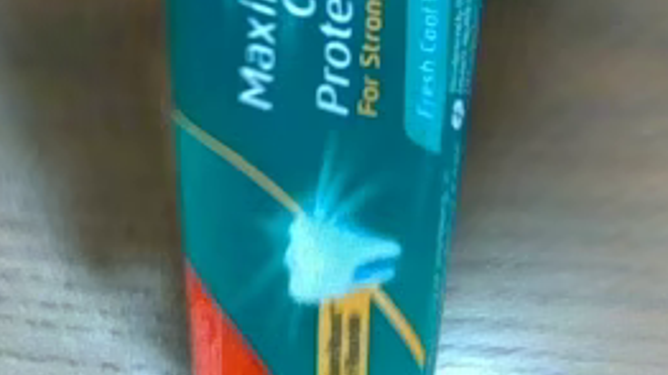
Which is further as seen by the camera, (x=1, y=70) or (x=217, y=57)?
(x=1, y=70)

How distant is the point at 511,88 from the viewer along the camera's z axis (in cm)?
9.2

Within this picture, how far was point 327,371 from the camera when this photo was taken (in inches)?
2.78

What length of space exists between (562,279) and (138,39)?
0.057m

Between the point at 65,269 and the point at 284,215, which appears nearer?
the point at 284,215

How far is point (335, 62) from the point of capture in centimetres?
6.7

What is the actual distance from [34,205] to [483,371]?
59mm

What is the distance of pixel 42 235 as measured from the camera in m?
0.096

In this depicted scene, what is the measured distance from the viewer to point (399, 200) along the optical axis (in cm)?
6.9

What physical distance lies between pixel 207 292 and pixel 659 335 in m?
0.062

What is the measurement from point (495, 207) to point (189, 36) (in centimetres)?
4.4

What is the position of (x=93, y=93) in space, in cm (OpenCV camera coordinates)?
(-2.6, -1.0, 9.0)

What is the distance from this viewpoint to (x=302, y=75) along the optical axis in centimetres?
6.7

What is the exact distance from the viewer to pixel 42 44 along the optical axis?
88 millimetres

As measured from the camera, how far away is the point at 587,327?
0.104 m

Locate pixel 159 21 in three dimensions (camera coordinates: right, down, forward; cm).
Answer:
(-1.8, -1.7, 8.7)

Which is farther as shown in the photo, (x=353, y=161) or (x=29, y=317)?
(x=29, y=317)

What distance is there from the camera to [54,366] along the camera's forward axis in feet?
0.339

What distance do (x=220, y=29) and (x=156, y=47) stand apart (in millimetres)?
23

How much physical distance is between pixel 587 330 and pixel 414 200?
0.152 ft

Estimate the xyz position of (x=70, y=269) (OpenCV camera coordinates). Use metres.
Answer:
(-0.032, 0.010, 0.098)
